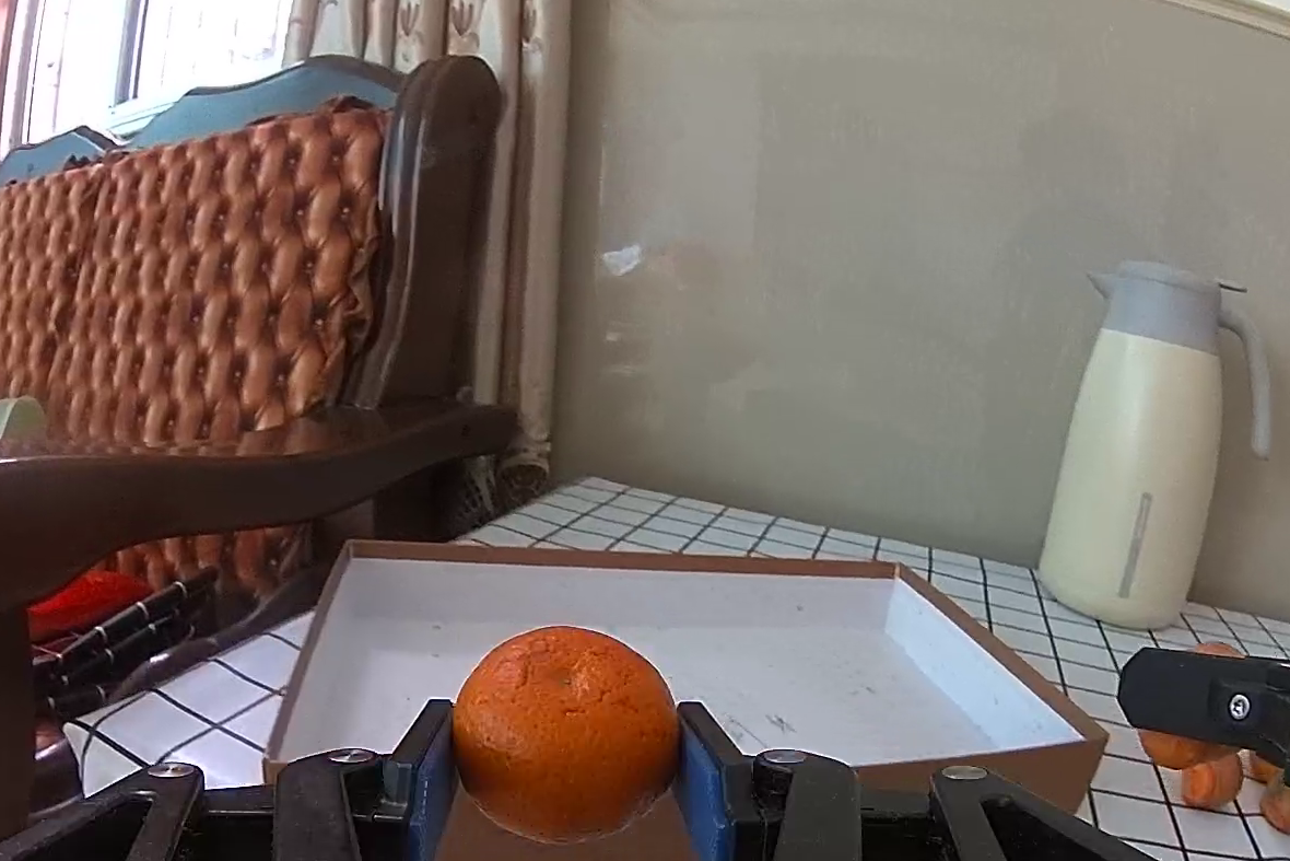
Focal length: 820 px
Since the cardboard box at [855, 664] won't move, the large orange at [564, 723] must go to the right in the image to meet it.
toward the cardboard box at [855, 664], the camera-relative depth direction for the large orange at [564, 723]: farther
